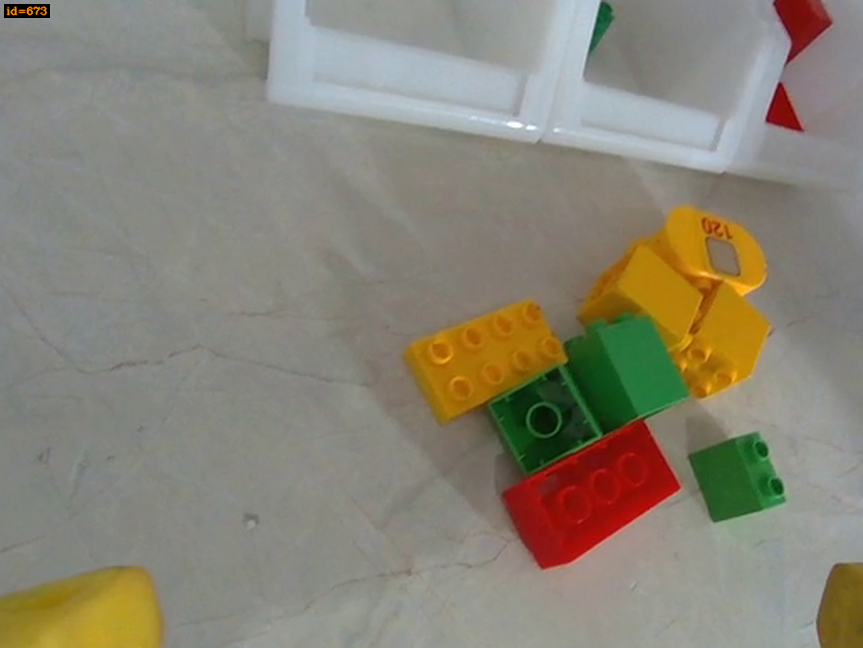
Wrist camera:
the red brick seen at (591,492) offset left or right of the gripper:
right 4cm
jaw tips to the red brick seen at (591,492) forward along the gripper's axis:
12cm
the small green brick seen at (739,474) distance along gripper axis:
16cm
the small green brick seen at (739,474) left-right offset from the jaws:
right 11cm
